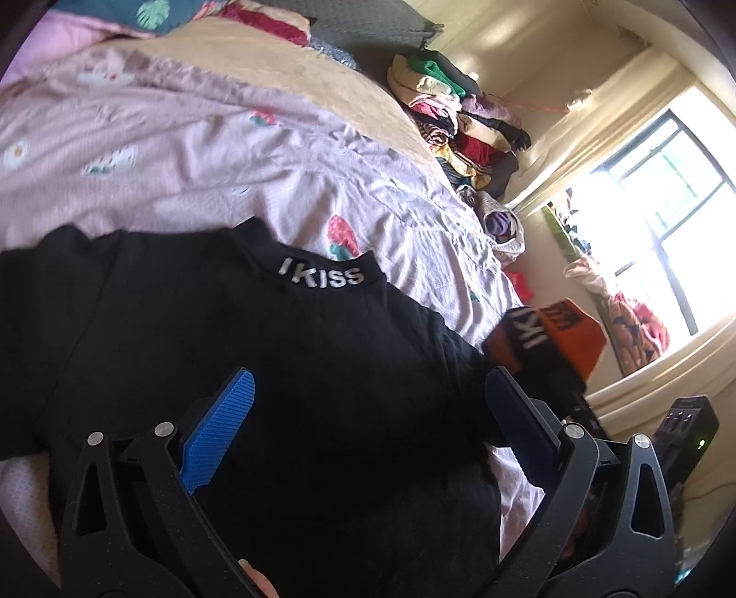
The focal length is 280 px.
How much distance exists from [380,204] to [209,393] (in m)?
0.39

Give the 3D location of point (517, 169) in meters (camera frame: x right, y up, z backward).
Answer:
(1.016, 0.841, -1.600)

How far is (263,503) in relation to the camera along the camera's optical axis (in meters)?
0.14

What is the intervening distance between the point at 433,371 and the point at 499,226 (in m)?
1.46

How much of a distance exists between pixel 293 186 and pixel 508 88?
8.723 feet

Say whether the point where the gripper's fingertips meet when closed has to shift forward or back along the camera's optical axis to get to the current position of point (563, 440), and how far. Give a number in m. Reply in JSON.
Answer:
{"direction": "back", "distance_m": 0.070}

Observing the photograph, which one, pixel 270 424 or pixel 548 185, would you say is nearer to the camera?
pixel 270 424

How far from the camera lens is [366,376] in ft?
0.79

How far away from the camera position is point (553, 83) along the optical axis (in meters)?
1.49

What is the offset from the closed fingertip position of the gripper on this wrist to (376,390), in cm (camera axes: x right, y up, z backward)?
(0.8, -5.1, -11.0)

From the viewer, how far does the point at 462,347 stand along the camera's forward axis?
370 mm

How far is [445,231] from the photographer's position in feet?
1.88

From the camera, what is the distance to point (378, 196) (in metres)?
0.47

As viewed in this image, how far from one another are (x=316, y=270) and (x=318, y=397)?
0.385 ft

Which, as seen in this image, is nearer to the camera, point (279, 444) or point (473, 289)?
point (279, 444)

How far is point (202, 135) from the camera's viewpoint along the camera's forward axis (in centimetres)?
26.3

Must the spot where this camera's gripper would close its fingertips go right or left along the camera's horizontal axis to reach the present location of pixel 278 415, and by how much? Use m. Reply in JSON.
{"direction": "left", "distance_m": 0.061}

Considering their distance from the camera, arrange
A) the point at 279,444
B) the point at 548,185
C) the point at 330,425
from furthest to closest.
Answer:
the point at 548,185, the point at 330,425, the point at 279,444

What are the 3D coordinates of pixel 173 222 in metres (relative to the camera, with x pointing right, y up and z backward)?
(-0.165, 0.060, -0.195)

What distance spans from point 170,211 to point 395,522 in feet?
1.06

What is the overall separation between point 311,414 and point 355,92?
1.12 meters

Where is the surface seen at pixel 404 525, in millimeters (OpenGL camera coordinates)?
(30, -192, -175)

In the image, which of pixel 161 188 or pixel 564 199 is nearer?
pixel 161 188

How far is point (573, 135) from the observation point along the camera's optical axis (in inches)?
49.79

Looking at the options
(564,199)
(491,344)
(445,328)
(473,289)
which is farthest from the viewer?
(564,199)

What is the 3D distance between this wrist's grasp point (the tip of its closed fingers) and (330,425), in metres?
0.10

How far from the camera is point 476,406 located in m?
0.31
